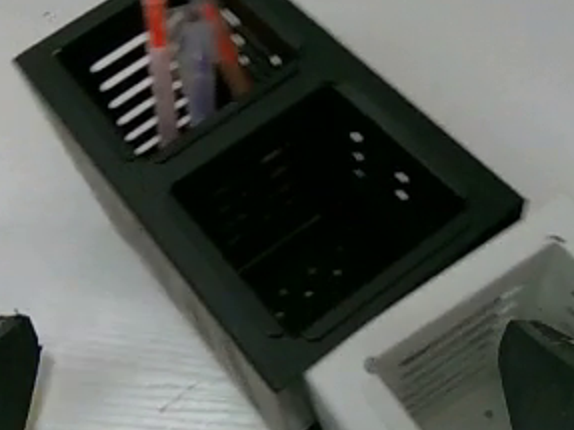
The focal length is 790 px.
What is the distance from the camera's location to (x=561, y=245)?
253 millimetres

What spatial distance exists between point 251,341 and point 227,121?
0.089m

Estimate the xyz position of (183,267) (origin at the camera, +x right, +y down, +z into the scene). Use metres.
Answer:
(-0.035, 0.018, 0.268)

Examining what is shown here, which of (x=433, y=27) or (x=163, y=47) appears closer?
(x=163, y=47)

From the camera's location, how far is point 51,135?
0.473m

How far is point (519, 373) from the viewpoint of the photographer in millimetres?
139

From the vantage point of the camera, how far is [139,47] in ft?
1.160

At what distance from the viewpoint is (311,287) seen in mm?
373

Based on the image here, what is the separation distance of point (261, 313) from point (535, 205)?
0.209 m

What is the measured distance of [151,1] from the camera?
13.14 inches

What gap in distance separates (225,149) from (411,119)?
0.068 meters

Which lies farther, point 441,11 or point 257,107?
point 441,11

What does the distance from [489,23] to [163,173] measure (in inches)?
10.62

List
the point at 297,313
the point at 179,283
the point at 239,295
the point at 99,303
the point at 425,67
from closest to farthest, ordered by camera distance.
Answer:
the point at 239,295 < the point at 179,283 < the point at 297,313 < the point at 99,303 < the point at 425,67

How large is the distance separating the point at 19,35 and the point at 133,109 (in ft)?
0.628

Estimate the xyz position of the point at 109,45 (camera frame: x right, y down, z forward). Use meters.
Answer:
(-0.077, -0.074, 0.341)

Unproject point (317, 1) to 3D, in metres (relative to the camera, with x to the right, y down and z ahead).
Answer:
(0.019, -0.136, 0.503)

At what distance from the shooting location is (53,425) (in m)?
0.378

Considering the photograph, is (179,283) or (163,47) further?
(163,47)

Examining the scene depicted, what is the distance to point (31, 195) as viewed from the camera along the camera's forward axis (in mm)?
452

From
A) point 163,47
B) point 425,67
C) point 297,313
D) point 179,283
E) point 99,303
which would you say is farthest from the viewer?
point 425,67

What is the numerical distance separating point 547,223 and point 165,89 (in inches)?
6.91

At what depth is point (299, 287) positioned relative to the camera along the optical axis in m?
0.373
